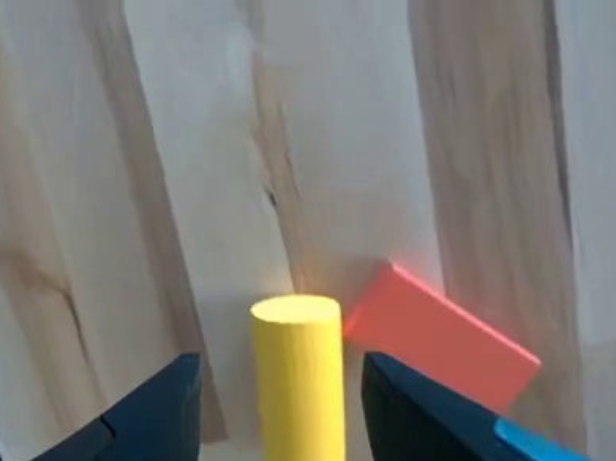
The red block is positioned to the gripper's right.
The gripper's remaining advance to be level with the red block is 2.6 inches.
